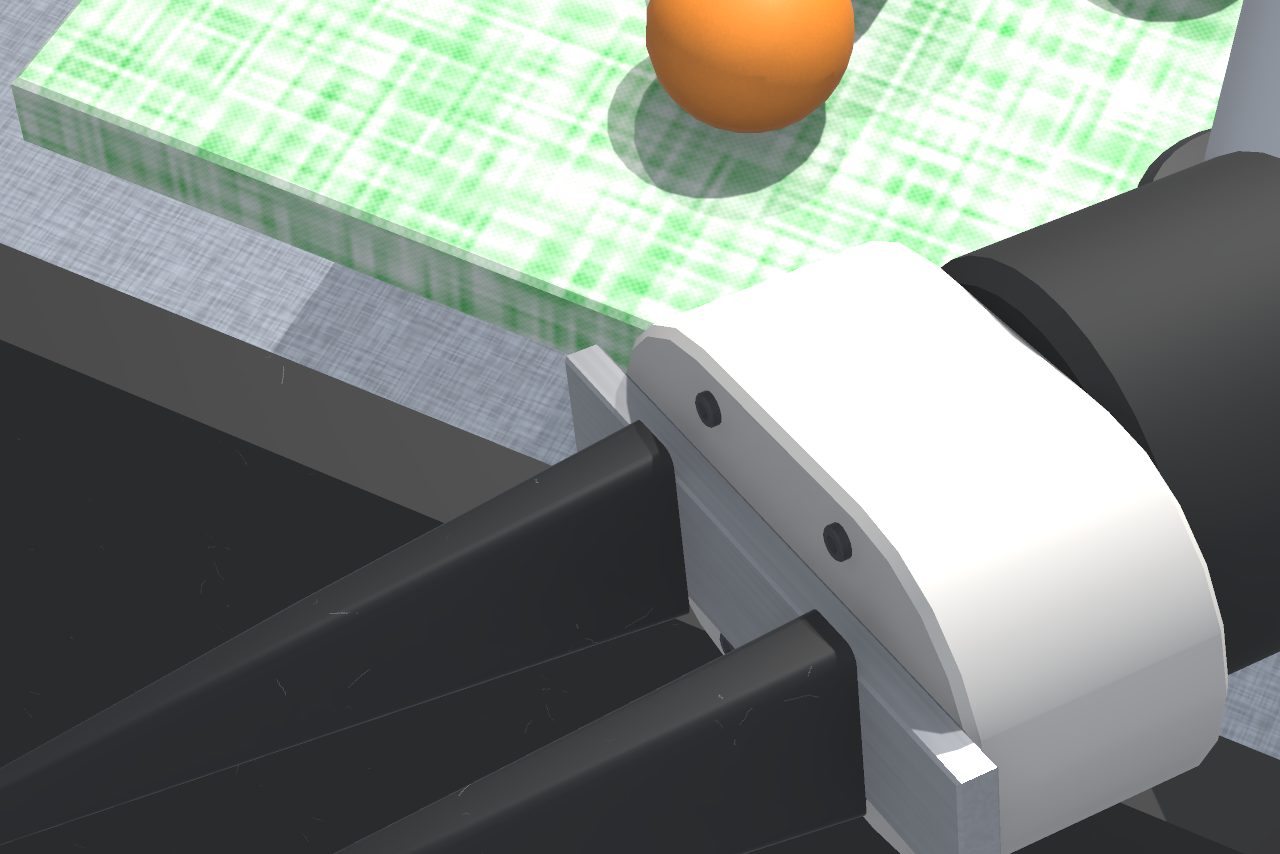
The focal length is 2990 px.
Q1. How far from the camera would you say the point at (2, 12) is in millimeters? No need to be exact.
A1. 2180 millimetres.

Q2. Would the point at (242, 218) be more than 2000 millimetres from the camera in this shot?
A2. No.

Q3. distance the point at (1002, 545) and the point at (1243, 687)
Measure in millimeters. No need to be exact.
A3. 1529 millimetres.

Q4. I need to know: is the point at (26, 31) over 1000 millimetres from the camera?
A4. Yes.

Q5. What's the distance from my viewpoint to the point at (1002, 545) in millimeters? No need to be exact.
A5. 368 millimetres.

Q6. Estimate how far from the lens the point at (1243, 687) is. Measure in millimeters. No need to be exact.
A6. 1854 millimetres.

